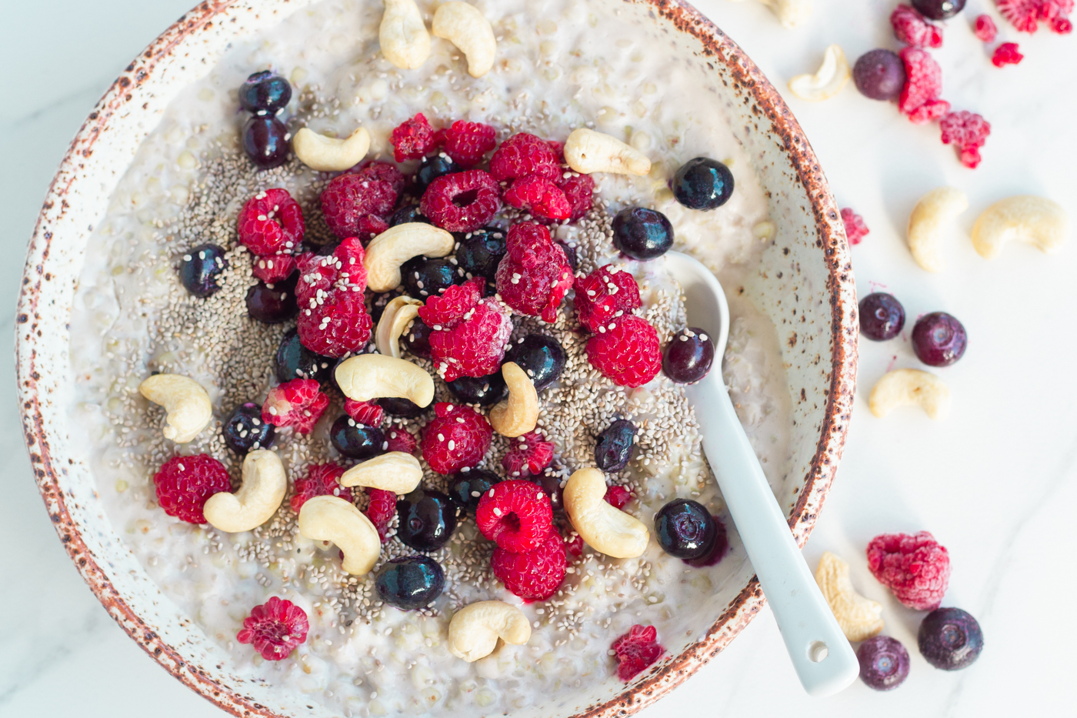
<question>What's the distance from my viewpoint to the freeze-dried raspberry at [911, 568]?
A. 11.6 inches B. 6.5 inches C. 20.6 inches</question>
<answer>A.</answer>
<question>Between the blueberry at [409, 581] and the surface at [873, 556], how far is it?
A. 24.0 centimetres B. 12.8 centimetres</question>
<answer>B.</answer>
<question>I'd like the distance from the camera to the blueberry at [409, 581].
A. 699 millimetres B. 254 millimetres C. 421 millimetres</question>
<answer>B.</answer>
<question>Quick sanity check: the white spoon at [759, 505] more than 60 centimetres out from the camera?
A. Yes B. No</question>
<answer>B.</answer>
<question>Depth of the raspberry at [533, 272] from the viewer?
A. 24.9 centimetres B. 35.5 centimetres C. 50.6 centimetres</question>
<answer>A.</answer>
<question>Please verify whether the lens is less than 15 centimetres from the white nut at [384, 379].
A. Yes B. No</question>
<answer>B.</answer>
